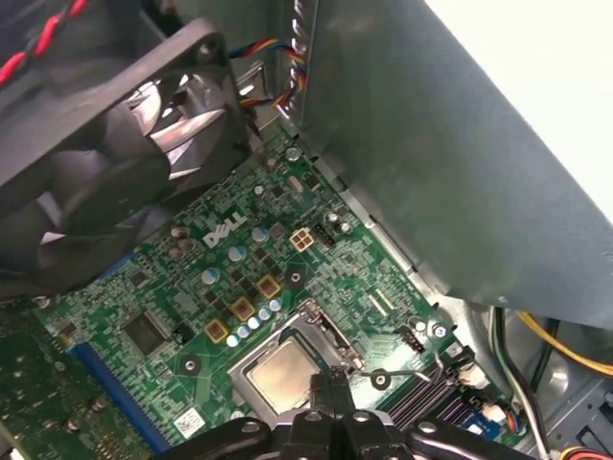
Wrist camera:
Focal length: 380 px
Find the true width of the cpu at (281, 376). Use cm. 3.3 cm.
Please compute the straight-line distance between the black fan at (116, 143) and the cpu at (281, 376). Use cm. 15.1 cm.
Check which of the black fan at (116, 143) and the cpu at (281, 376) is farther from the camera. The cpu.
